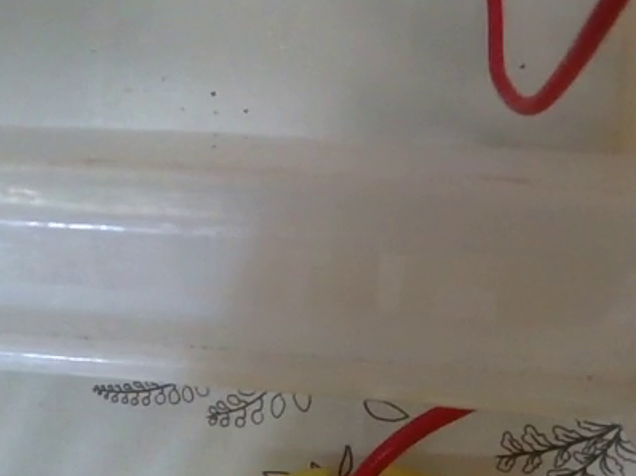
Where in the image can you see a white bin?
[306,277]

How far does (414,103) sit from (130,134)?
0.04 meters

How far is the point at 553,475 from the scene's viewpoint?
0.288 feet

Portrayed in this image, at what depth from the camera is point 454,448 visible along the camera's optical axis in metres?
0.09

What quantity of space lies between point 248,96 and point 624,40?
50 mm

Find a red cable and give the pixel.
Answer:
[371, 468]

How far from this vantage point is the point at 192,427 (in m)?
0.10

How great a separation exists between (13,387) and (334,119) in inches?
2.57

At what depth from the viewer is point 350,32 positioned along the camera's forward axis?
0.278ft

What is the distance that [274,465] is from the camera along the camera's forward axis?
0.09 metres

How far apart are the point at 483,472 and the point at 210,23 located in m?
0.07

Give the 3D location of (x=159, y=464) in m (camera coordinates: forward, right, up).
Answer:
(0.096, -0.025, -0.035)

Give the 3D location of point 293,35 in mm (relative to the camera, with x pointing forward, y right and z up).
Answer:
(86, -3, 27)

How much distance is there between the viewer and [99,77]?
0.296ft

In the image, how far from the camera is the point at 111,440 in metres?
0.10

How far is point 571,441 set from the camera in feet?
0.29
